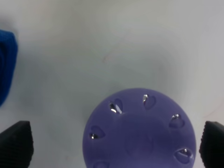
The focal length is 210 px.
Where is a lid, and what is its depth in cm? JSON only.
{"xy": [140, 129], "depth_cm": 13.5}
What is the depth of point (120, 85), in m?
0.19
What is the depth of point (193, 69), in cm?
19.3
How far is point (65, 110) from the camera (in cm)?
18.7
